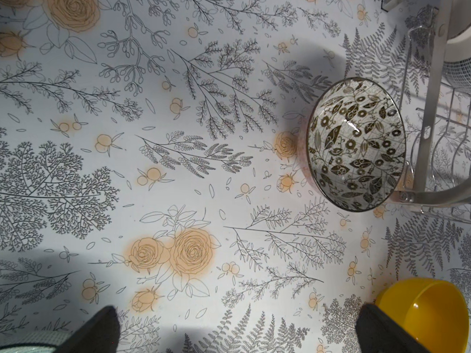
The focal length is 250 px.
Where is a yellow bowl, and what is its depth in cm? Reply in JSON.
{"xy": [425, 304], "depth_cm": 31.3}
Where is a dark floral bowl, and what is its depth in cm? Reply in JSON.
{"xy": [352, 134], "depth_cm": 27.9}
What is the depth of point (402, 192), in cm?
23.7
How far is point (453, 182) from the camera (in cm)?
35.4
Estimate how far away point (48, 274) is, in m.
0.198
